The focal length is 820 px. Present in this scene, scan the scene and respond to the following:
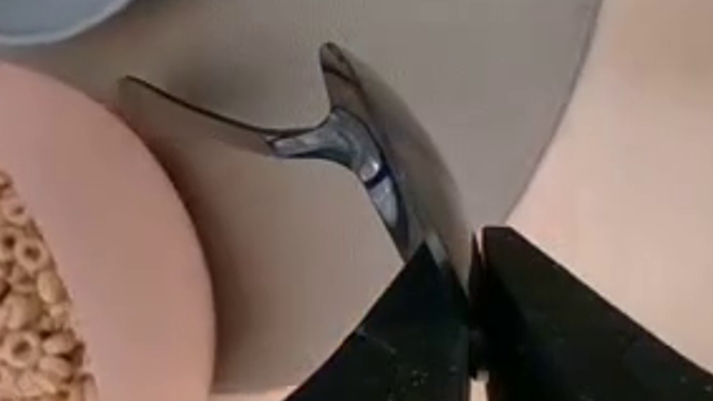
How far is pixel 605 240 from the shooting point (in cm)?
19.4

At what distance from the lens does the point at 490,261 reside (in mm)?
93

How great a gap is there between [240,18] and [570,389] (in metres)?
0.194

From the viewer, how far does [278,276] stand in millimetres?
261

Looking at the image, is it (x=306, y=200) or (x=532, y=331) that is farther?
(x=306, y=200)

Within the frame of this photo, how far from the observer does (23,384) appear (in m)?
0.294

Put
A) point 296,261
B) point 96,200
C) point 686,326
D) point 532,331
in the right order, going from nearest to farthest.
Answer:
point 532,331 → point 686,326 → point 96,200 → point 296,261

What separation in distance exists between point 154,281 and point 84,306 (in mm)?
31

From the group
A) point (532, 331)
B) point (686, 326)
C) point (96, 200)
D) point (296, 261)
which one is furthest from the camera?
point (296, 261)

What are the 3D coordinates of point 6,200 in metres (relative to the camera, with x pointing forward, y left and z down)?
(0.291, 0.121, -0.001)

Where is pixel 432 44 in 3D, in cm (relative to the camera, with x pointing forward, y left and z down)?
(20.5, -1.9, -4.0)

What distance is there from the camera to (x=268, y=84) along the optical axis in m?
0.241

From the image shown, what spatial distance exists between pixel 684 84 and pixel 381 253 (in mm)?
98

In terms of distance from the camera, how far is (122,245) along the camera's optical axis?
0.231 m

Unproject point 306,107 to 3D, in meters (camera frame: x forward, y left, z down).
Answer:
(0.235, 0.014, -0.027)

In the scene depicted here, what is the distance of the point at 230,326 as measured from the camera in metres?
0.281

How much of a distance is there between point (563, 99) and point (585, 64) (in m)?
0.010

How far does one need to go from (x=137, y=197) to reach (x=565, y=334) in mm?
188

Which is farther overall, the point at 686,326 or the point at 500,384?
the point at 686,326

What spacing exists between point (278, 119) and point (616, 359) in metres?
0.183

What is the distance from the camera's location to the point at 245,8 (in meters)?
0.237

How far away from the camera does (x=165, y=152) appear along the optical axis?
0.275 m

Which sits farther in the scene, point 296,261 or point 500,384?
point 296,261
